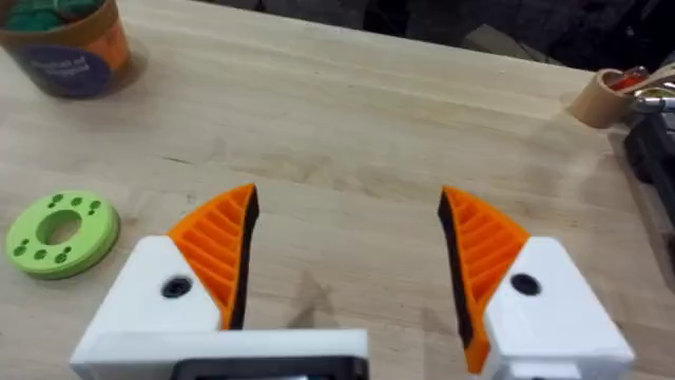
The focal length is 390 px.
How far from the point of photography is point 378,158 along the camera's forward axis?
318 millimetres

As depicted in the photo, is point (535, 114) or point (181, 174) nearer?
point (181, 174)

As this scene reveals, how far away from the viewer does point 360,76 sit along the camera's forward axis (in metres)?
0.370

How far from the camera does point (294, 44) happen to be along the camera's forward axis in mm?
384

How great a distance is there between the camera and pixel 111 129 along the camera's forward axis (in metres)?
0.314

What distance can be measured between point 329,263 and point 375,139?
119mm

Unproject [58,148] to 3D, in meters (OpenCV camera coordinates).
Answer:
(-0.220, -0.028, 0.299)

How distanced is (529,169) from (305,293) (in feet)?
0.686

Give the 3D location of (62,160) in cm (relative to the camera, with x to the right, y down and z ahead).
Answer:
(-21.3, -1.8, 29.3)

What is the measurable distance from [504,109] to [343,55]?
16.2cm

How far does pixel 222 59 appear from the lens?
36.5cm

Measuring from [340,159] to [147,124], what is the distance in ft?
0.536

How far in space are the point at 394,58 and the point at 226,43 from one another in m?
0.167

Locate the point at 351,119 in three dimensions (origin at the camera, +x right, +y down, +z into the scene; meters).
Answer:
(0.009, -0.057, 0.340)

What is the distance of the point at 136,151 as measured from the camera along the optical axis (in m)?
0.305

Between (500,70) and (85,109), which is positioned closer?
(85,109)

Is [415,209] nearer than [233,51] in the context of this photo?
Yes

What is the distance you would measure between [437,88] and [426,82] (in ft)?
0.039

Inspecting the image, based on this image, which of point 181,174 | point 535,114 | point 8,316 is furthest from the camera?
point 535,114

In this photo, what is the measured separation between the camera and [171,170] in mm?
298

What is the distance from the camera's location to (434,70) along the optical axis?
38.2 centimetres

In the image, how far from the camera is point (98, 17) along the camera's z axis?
11.37 inches

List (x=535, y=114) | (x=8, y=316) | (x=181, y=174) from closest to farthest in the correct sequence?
1. (x=8, y=316)
2. (x=181, y=174)
3. (x=535, y=114)
